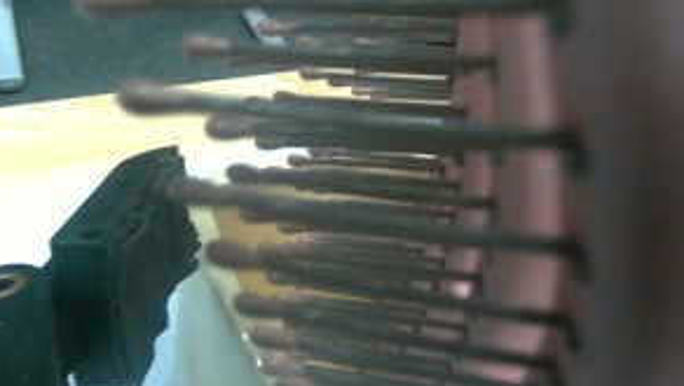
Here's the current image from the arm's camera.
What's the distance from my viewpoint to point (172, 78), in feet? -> about 4.3 ft
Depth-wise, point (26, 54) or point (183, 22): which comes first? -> point (26, 54)
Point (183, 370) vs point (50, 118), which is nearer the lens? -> point (183, 370)
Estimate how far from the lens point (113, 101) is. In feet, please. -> about 1.1 ft
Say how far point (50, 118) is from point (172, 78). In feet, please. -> about 3.6 ft
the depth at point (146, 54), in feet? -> about 4.5 ft
